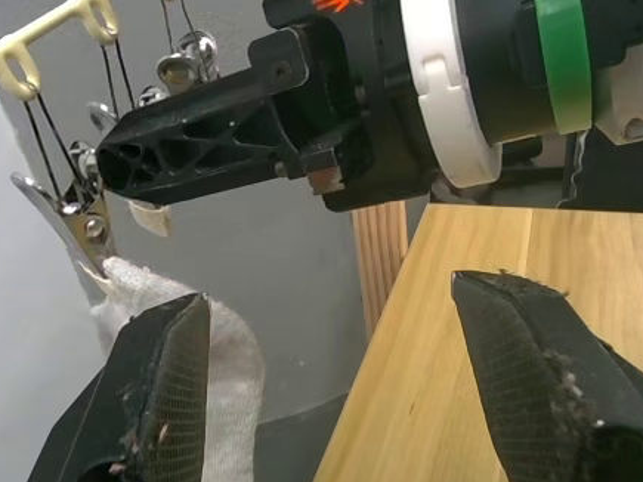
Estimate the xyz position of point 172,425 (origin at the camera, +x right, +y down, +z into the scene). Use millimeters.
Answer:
(-19, 23, 72)

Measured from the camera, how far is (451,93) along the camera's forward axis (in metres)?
0.128

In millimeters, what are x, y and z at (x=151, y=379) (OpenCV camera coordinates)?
(-21, 17, 70)

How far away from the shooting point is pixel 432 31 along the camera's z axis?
12.4 cm

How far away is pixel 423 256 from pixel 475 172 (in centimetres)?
40.2

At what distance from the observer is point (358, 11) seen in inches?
5.21

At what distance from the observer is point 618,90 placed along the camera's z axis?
13.0 centimetres

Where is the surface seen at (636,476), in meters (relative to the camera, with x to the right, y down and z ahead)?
(0.034, 0.026, 0.063)

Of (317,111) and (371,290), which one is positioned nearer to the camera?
(317,111)

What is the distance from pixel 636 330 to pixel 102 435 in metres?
0.421

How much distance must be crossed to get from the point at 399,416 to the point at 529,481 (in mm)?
317

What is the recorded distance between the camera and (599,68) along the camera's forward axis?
4.80 inches

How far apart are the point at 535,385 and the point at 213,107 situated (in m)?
0.101

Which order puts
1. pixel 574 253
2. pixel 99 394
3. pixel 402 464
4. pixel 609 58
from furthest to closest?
pixel 574 253 > pixel 402 464 > pixel 609 58 > pixel 99 394

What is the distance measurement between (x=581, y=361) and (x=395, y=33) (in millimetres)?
87

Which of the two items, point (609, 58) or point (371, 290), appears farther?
point (371, 290)

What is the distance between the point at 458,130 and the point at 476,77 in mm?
12

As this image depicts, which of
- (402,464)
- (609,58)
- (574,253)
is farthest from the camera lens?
(574,253)

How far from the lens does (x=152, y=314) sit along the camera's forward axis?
8.5 centimetres

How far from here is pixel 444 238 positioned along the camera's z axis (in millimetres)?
552

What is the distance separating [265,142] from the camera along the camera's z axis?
14.3 cm

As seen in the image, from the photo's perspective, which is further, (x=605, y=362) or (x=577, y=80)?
(x=577, y=80)

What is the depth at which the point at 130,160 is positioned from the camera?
154 millimetres
